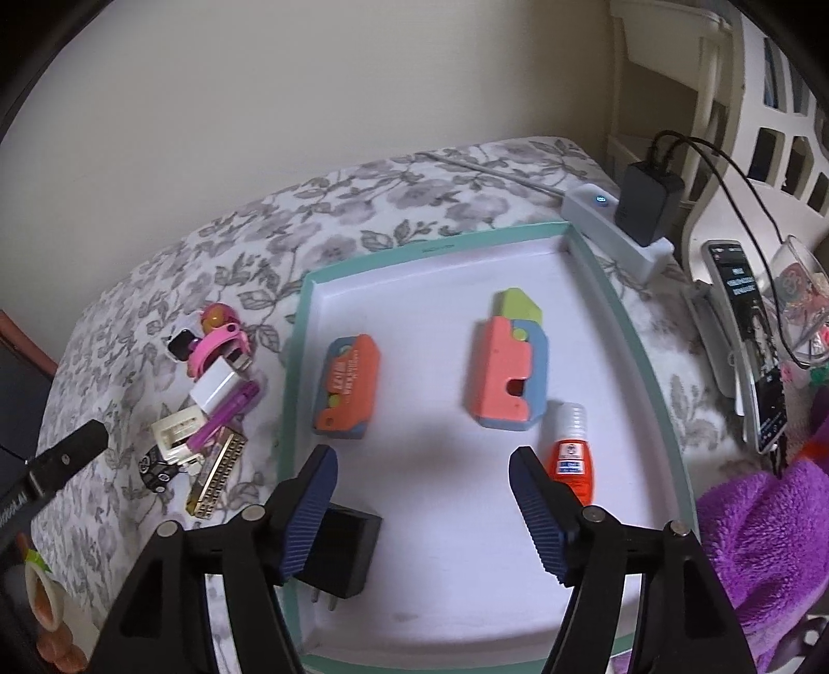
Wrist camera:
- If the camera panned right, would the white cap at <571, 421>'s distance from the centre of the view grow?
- No
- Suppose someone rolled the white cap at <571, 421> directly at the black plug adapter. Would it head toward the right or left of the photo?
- Left
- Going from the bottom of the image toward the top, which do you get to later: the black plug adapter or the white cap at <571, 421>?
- The white cap
